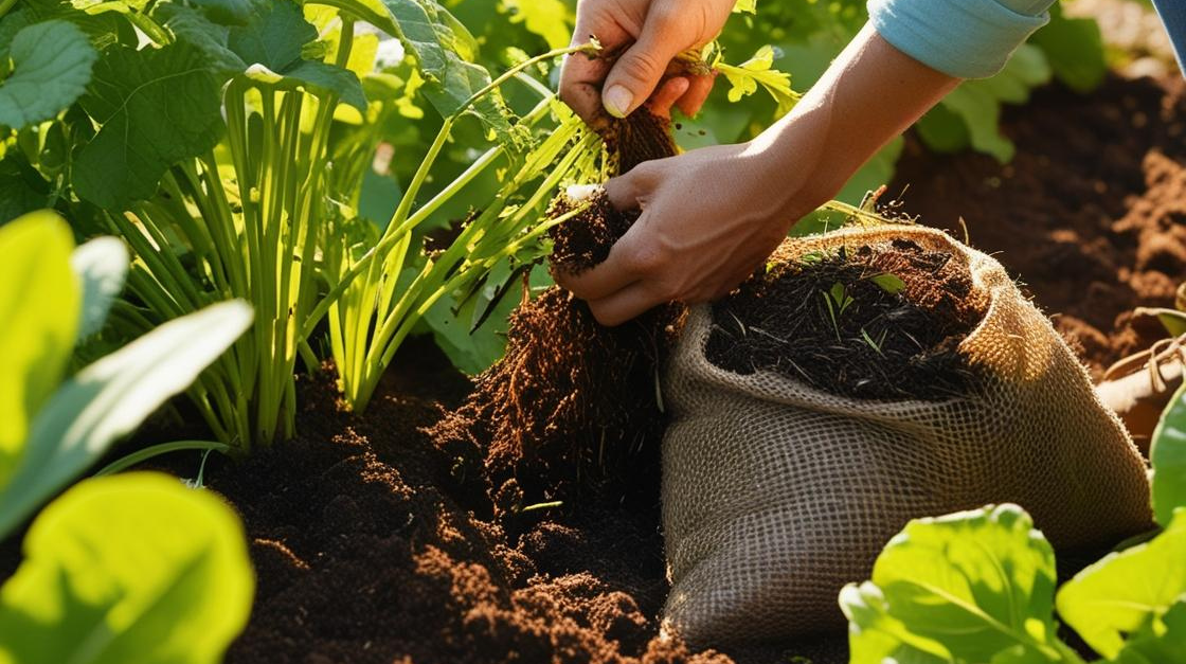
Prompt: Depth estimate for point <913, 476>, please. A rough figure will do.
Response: 108 cm

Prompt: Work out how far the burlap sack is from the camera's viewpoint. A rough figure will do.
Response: 108 cm

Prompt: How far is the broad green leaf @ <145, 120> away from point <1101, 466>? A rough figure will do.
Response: 60 cm

